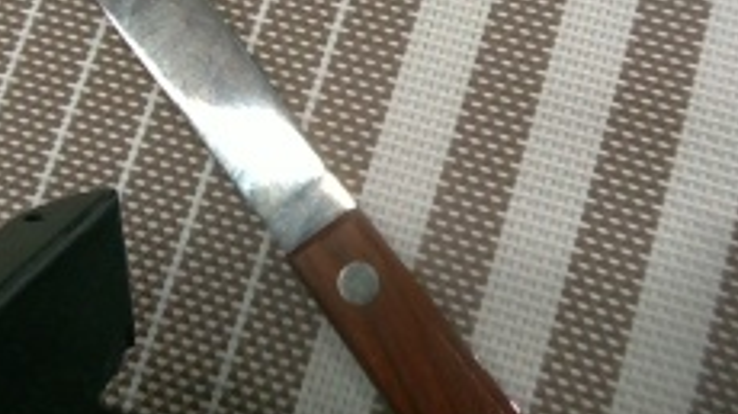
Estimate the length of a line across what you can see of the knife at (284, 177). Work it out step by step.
Physical span ≈ 1.2 cm
Edges: (250, 203), (317, 153)
Apparent span = √((317 - 250)² + (203 - 153)²) = 84 px
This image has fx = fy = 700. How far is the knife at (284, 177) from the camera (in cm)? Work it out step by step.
Depth = focal length · physical span / apparent span = 700 · 1.2 / 84 = 10.0 cm
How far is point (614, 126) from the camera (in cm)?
11.0
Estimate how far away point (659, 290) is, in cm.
10.5
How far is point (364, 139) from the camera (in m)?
0.111
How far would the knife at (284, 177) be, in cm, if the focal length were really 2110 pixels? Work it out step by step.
Depth = focal length · physical span / apparent span = 2110 · 1.2 / 84 = 30.1 cm
